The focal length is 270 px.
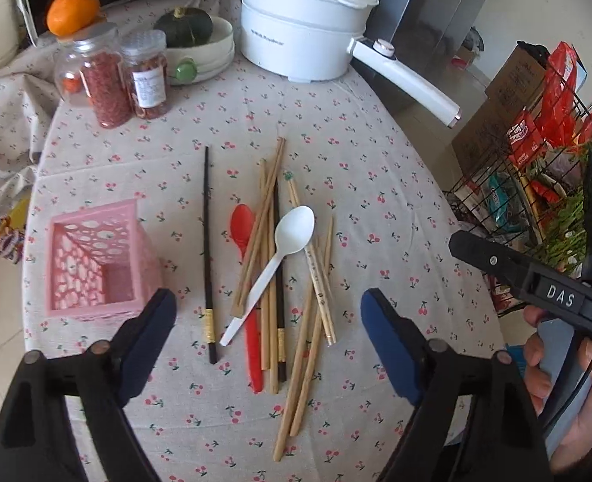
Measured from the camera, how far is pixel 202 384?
198 mm

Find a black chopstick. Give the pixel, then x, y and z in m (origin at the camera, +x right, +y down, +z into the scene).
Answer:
(207, 248), at (-0.086, 0.008, 0.247)

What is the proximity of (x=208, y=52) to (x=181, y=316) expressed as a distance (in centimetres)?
33.2

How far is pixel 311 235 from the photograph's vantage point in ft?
0.88

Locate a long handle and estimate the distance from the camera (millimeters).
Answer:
(408, 82), 324 millimeters

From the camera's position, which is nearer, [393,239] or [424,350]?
[424,350]

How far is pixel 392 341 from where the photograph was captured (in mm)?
84

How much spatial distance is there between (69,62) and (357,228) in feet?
1.53

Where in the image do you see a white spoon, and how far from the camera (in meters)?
(295, 229), 0.267 meters

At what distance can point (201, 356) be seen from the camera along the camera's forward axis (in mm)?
209

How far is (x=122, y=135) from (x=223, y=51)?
7.37 inches

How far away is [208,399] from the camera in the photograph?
194 mm

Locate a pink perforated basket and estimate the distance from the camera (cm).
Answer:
[96, 261], 19.2 cm

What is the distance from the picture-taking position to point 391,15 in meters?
0.38

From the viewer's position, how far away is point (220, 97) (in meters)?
0.34

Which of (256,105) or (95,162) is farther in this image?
(256,105)

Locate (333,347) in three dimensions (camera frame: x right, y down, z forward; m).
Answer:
(0.038, 0.102, 0.239)

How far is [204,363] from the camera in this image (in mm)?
207

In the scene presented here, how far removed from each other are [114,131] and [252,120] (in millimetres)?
192

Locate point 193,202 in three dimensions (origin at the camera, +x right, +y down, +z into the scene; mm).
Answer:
(-108, -40, 265)

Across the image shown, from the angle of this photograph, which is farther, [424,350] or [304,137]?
[304,137]

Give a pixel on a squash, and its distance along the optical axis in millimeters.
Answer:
[197, 41], 278 millimeters

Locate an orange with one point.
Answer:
(72, 11)
